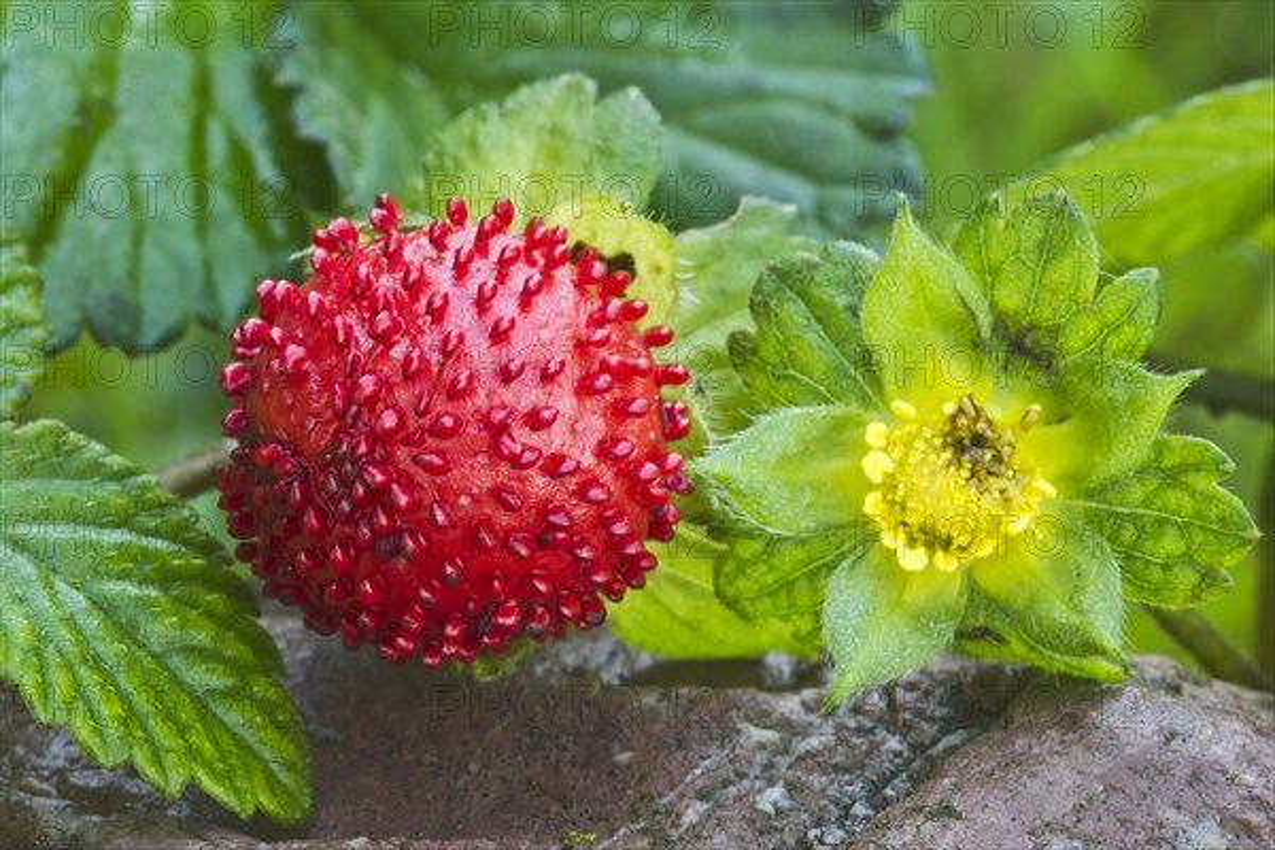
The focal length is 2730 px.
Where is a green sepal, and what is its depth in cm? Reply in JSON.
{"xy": [921, 313], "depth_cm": 7.5}
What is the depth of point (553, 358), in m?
0.074
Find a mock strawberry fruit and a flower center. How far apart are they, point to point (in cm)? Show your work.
Mock strawberry fruit: at (451, 434), depth ≈ 7.3 cm
Flower center: at (950, 483), depth ≈ 7.6 cm
Gap across the image ≈ 1.4 cm
Depth gap = 7.6 - 7.3 = 0.3 cm
Straight-line distance = √(gap across the image² + depth gap²) = √(1.4² + 0.3²) = 1.4 cm
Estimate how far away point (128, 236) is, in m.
0.097
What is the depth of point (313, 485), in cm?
7.5
